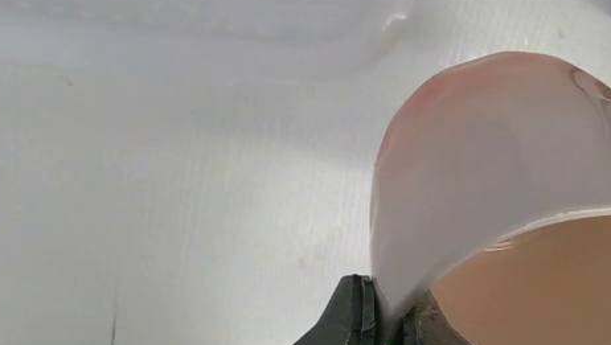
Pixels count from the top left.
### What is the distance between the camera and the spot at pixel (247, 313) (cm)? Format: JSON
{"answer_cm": 36.5}

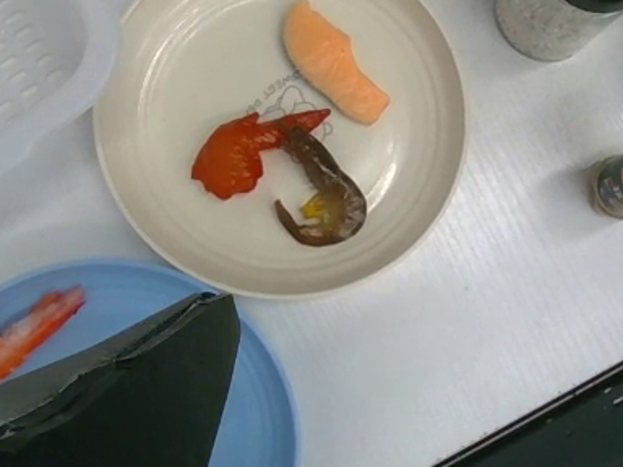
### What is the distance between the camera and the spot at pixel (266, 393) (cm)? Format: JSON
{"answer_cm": 39.9}

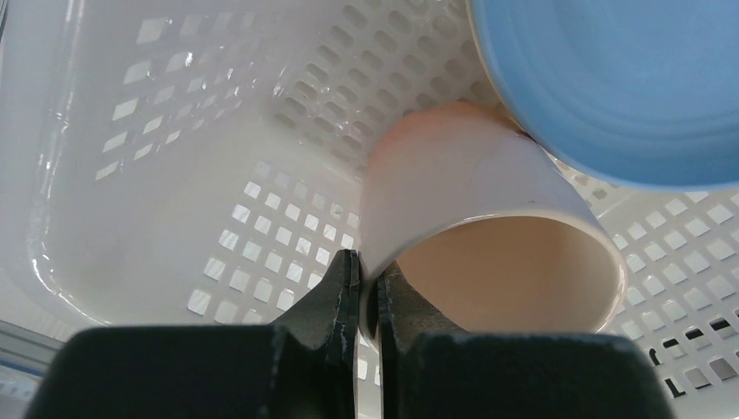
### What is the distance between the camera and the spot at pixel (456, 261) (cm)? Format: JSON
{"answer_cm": 17.2}

